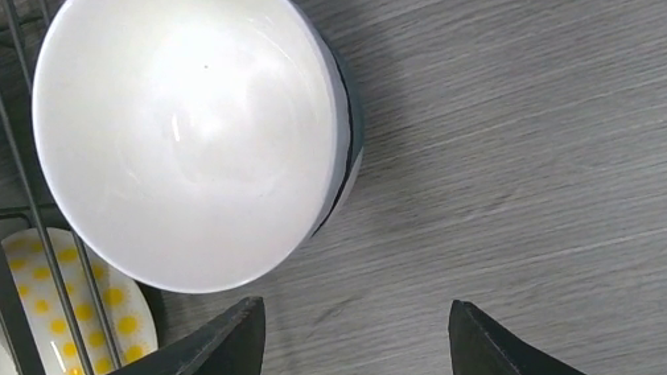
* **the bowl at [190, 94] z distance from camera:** 229 mm
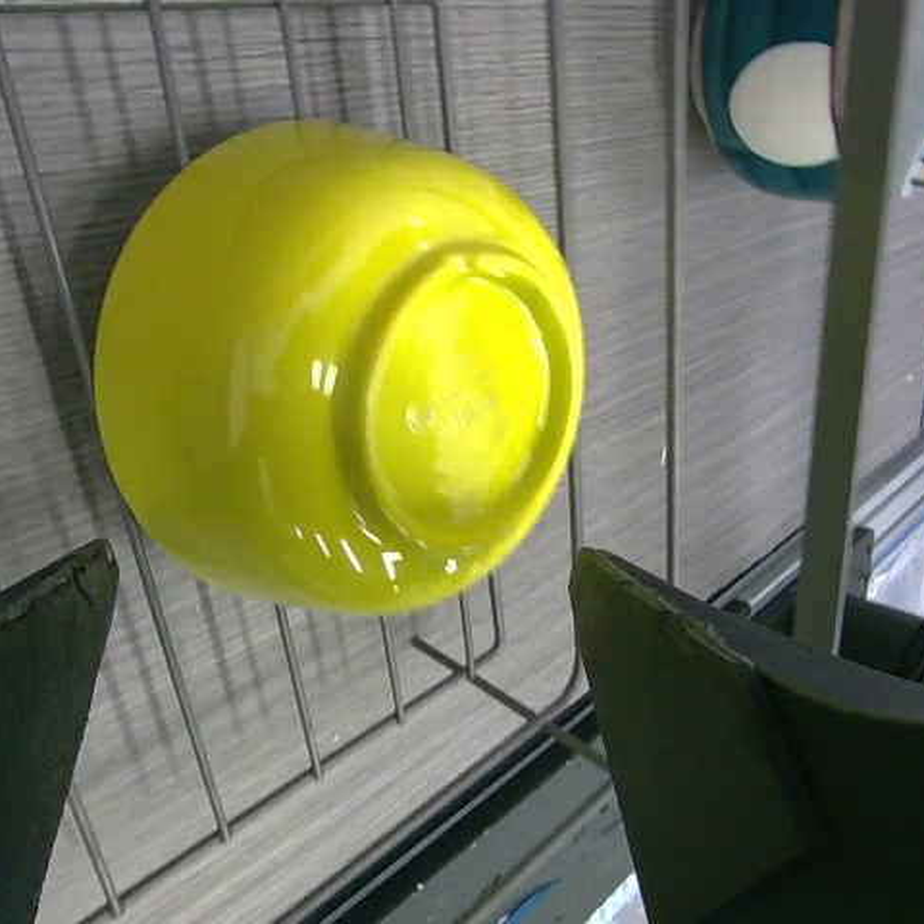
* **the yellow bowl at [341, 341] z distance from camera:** 123 mm
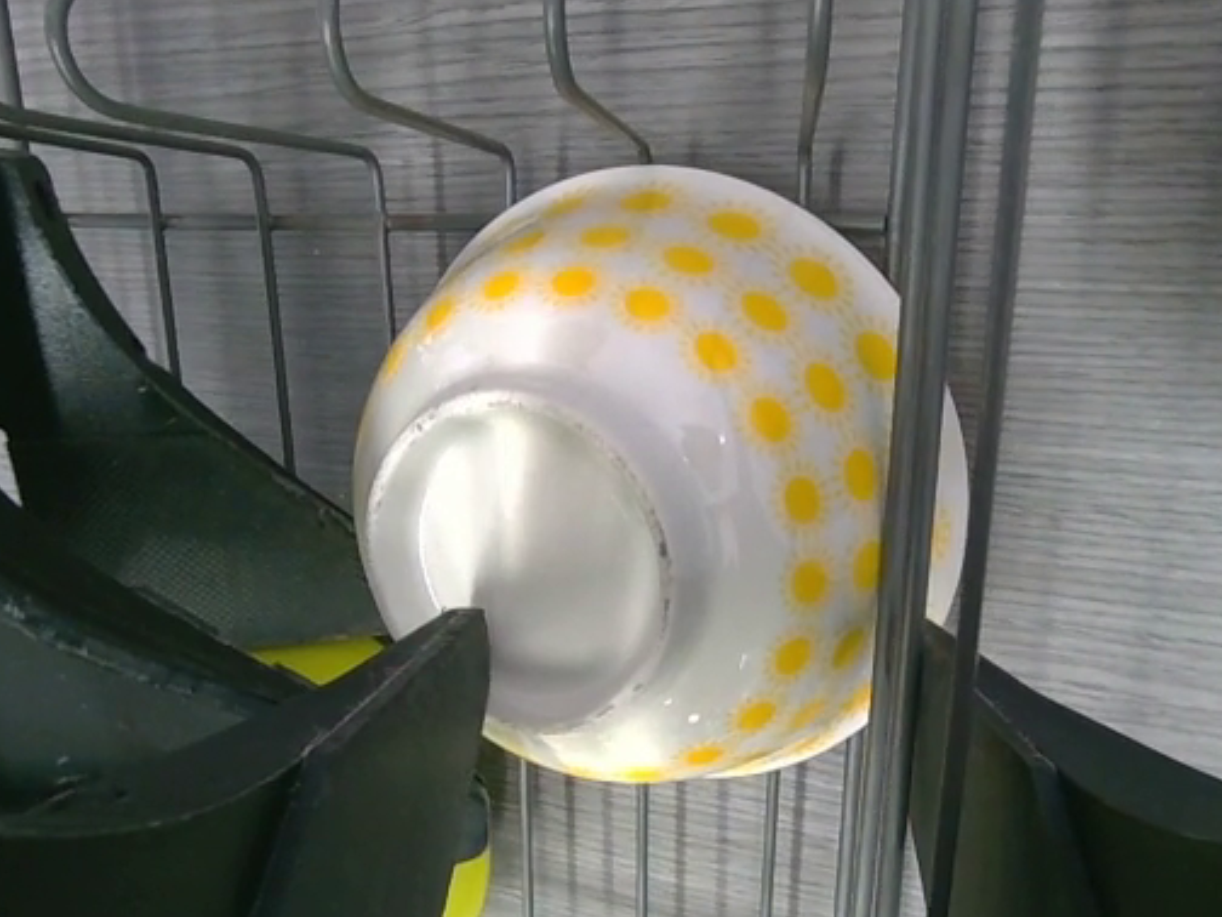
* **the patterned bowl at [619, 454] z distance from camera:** 129 mm
